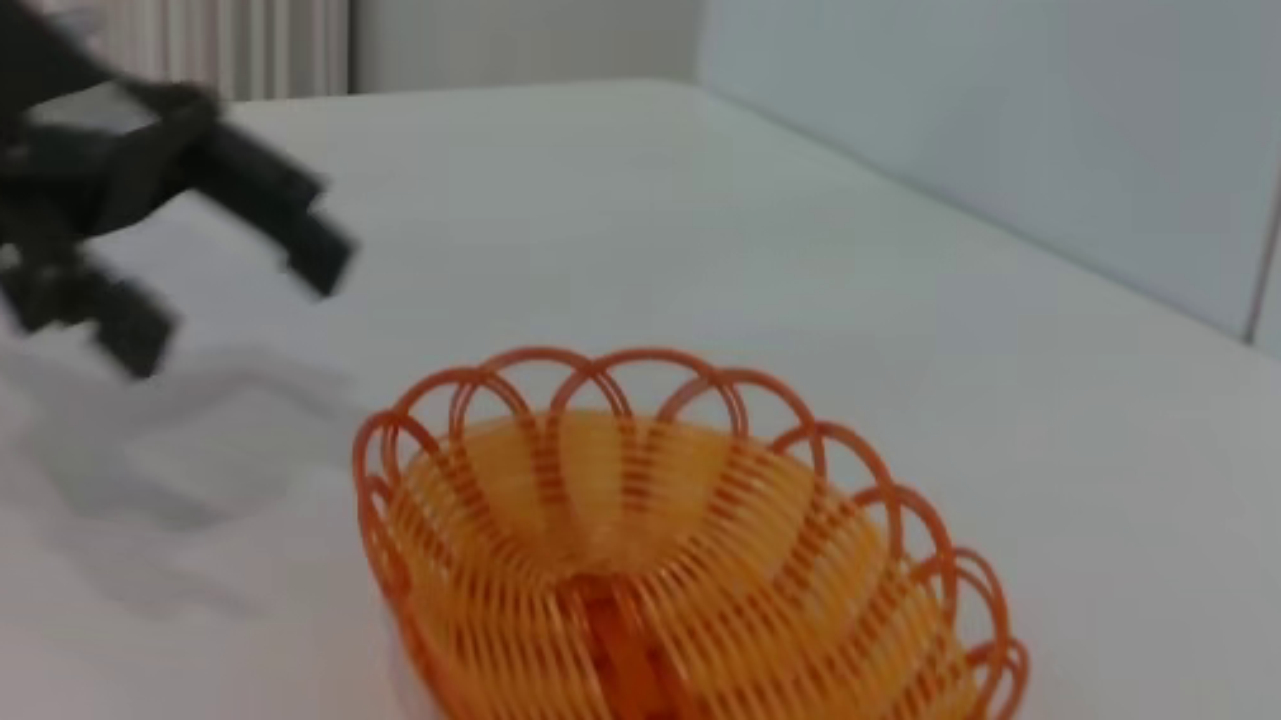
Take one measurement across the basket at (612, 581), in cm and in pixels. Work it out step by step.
Actual size ≈ 12.5 cm
Edges: (366, 555), (975, 555)
Size in pixels = 975 − 366 = 609 px
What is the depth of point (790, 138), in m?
0.797
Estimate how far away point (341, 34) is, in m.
2.152
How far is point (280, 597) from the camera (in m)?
0.367
